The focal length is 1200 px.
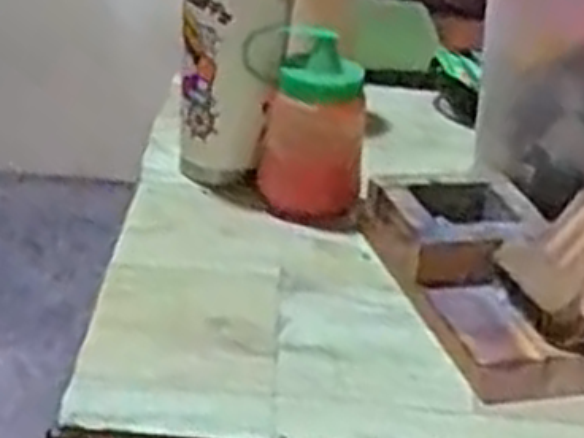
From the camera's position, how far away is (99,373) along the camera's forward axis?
25.66 inches

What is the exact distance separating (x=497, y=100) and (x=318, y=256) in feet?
0.570

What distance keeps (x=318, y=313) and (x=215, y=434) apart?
0.463ft

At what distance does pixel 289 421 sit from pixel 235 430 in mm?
31

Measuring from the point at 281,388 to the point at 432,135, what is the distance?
40.6cm

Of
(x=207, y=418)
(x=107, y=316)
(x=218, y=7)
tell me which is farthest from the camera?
(x=218, y=7)

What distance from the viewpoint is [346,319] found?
28.81 inches

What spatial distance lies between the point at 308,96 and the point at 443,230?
13.7 cm

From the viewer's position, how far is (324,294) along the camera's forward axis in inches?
29.51

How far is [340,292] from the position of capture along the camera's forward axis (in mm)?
758

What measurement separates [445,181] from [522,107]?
0.078 m

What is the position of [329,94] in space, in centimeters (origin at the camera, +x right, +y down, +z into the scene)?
(2.6, -8.6, 81.9)

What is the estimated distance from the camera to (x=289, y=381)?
2.208 ft

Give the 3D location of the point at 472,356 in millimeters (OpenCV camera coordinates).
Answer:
(102, 77, 679)

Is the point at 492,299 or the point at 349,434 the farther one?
the point at 492,299

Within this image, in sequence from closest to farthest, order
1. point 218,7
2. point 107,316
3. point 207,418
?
point 207,418 → point 107,316 → point 218,7

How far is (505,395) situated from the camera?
2.203 feet

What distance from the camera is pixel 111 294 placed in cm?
71.6

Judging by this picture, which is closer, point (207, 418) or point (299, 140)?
point (207, 418)

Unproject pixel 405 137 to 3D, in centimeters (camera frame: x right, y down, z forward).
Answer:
(9.5, -6.9, 100.0)

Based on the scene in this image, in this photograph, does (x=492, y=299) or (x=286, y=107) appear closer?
(x=492, y=299)

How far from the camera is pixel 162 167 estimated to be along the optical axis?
0.899m

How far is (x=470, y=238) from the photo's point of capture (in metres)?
0.752
